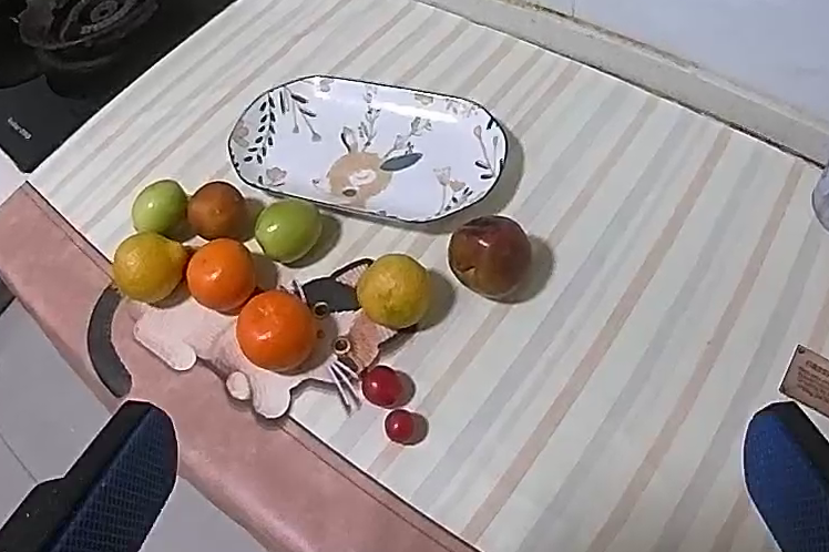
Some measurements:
Query: For the sentence 'the empty oval floral plate near (371, 149) is ___ than the red apple', which word would give a wrong statement, bigger or smaller?
Result: Smaller.
Query: Set down on a tray, which would leave less free space on it, the red apple or the empty oval floral plate near (371, 149)?
Result: The empty oval floral plate.
